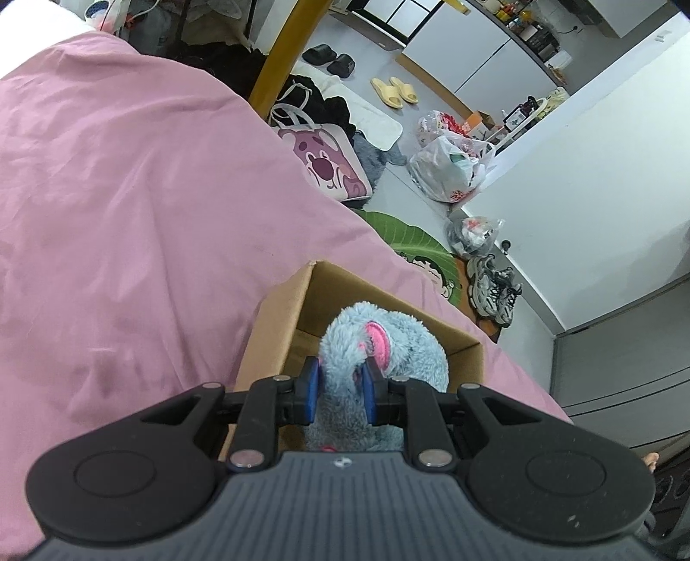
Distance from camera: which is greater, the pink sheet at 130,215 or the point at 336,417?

The pink sheet at 130,215

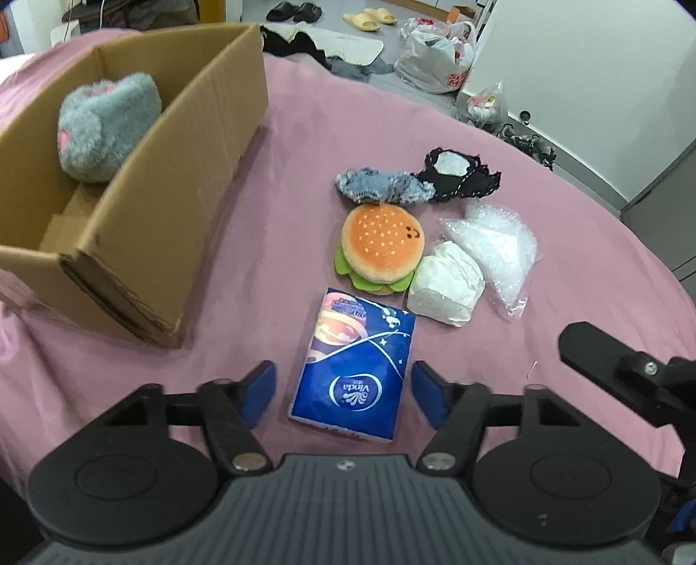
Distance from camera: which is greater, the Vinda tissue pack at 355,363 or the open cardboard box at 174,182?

The Vinda tissue pack

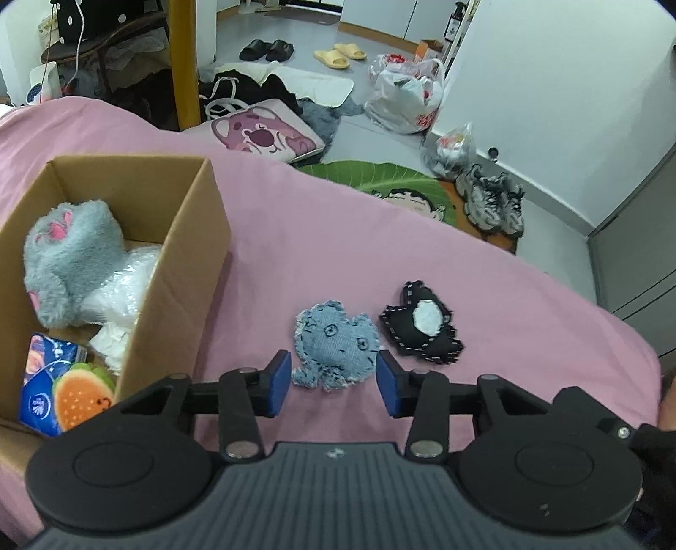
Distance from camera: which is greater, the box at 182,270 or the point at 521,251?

The point at 521,251

